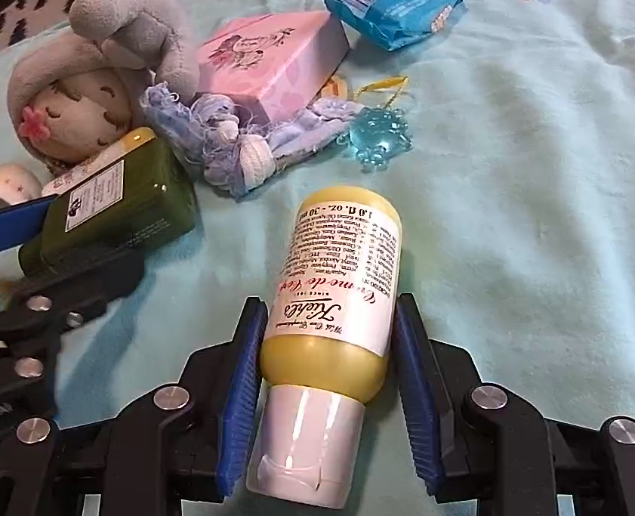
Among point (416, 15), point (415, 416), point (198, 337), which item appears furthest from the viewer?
point (416, 15)

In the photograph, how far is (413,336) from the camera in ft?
0.327

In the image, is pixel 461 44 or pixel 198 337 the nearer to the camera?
pixel 198 337

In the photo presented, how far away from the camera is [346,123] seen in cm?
18.3

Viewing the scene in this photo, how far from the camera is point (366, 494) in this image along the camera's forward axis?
0.100 metres

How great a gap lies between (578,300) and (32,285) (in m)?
0.161

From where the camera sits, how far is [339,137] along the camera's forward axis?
181mm

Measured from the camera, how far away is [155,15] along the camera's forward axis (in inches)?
6.62

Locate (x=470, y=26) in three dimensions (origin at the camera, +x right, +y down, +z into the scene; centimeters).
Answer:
(8.3, -12.3, 21.8)

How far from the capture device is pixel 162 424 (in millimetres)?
74

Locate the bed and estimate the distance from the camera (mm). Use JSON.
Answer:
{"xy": [590, 170], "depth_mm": 135}

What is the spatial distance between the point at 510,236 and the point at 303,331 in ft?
0.230

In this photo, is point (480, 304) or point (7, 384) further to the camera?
point (480, 304)

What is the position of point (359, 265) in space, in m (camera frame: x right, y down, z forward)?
(0.010, 0.002, 0.109)

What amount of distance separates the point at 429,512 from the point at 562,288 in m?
0.068

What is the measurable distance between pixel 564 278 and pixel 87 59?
0.674 feet

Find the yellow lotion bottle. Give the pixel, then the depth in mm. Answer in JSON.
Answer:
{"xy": [334, 344], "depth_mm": 99}

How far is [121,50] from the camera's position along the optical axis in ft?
0.572

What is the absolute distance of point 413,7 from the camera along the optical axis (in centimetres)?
20.0
